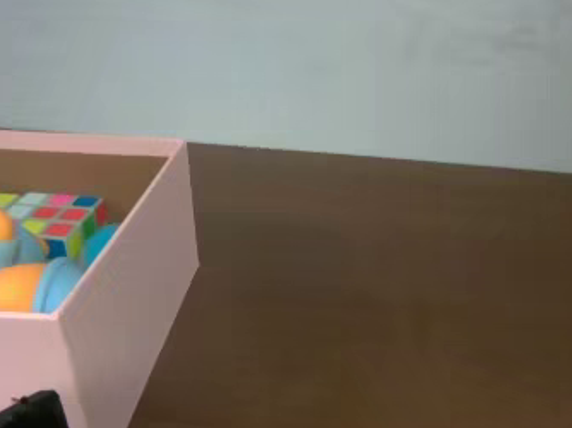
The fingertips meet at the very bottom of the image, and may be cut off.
The forward offset of the colour-tiled puzzle cube at (x=60, y=218) from the gripper's fingertips along the tool axis is 25.7 cm.
Seen from the wrist camera, the colour-tiled puzzle cube at (x=60, y=218) is offset from the fingertips by 18.2 cm left.
